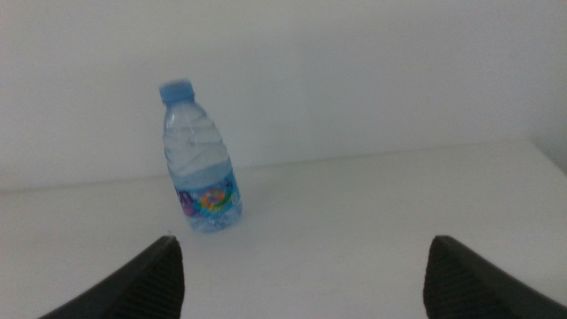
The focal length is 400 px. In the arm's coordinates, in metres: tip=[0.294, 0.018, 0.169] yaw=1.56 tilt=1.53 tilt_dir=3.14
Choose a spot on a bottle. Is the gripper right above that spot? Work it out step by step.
Bottle: at (199, 165)
Where the gripper would land: below the image
Error right in the image: about -0.108 m
Error up in the image: about 0.283 m
Image right, in the arm's axes = (cos(yaw), sin(yaw)) = (cos(1.56), sin(1.56)) = (0.011, 1.000)
Image up, in the arm's axes = (-sin(yaw), cos(yaw)) = (-1.000, 0.011)
Move = error right * image right + error up * image up = -0.108 * (0.011, 1.000) + 0.283 * (-1.000, 0.011) = (-0.284, -0.105) m
New position = tip + move = (0.294, 0.018) + (-0.284, -0.105) = (0.010, -0.087) m
Length of the move = sqrt((-0.284)^2 + (-0.105)^2) = 0.303 m
Lined up (within 0.02 m)? 0.303 >= 0.02, so no
